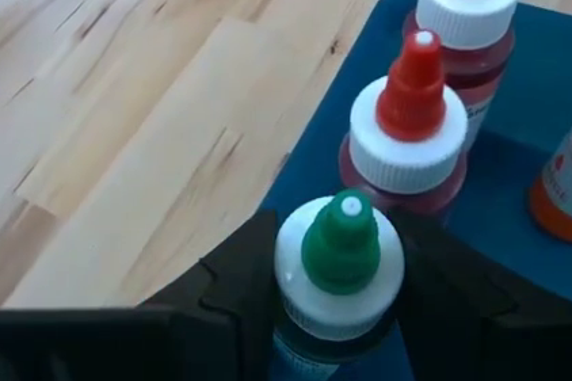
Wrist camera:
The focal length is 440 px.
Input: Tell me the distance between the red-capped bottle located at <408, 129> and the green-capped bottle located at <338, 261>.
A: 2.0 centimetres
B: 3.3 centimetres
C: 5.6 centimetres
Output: B
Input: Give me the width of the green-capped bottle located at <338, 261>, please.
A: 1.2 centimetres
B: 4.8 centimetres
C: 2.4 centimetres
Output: C
